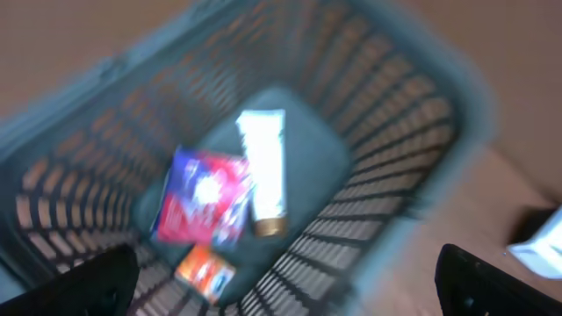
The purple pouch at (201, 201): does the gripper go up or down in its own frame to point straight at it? down
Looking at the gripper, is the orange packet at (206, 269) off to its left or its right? left
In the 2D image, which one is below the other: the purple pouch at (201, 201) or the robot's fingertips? the robot's fingertips
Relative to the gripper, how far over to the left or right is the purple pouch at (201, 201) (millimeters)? left 115 mm
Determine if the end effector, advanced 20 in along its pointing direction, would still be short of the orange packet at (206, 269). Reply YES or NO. NO
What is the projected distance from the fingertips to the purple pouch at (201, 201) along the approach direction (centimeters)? 27.0 cm
